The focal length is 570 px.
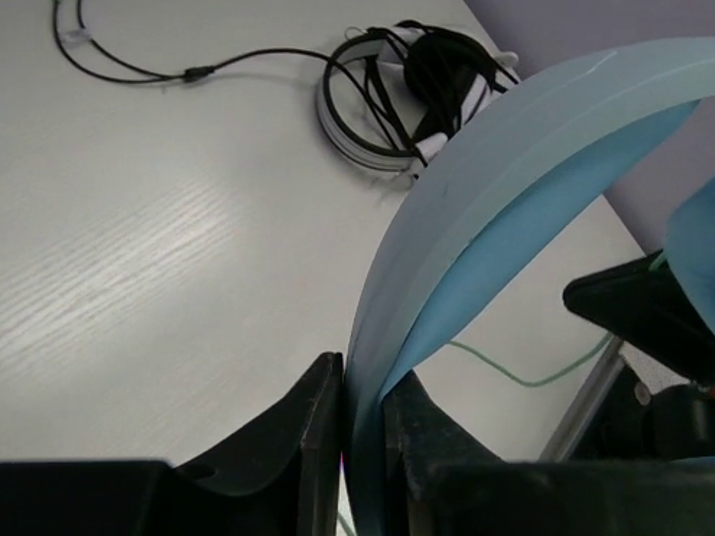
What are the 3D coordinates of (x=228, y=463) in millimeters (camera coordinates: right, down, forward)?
(-18, 27, 76)

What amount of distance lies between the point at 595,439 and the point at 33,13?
671 millimetres

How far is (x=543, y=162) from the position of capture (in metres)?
0.105

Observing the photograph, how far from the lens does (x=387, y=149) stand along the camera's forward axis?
1.820ft

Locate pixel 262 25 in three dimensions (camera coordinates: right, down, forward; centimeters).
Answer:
(-9.5, -24.3, 58.5)

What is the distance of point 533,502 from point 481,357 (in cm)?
56.7

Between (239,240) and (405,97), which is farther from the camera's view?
(405,97)

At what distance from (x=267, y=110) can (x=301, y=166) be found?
62 mm

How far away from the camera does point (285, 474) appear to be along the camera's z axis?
7.0 centimetres

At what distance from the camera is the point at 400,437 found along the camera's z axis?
8.7cm

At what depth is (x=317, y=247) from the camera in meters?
0.529

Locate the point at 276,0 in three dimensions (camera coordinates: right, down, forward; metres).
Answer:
(-0.083, -0.276, 0.604)

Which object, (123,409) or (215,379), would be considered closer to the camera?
(123,409)

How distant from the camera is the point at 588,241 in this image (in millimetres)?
732

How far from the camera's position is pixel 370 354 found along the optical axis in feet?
0.377

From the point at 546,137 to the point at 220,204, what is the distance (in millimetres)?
422

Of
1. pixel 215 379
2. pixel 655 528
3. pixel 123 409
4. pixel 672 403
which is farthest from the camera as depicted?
pixel 672 403

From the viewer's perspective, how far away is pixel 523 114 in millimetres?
114

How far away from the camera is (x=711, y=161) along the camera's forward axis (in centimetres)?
69.0

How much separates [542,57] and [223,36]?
43.2cm

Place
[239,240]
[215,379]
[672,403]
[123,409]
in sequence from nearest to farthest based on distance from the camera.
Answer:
[123,409], [215,379], [239,240], [672,403]

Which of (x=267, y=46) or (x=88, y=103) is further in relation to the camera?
(x=267, y=46)

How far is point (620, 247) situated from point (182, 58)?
595 mm
